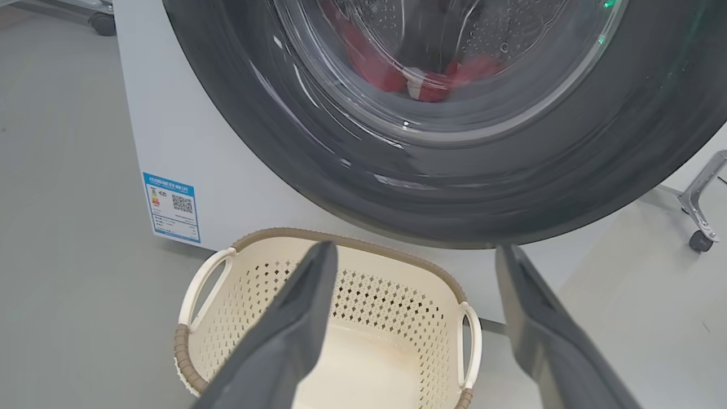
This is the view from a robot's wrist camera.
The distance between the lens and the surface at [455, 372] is 41.8 centimeters.
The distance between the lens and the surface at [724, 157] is 94.7 centimeters.
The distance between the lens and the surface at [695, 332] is 72.0 centimeters.
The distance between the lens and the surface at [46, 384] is 46.3 centimeters.
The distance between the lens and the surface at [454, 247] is 38.1 centimeters.
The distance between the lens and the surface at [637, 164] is 27.9 centimeters.
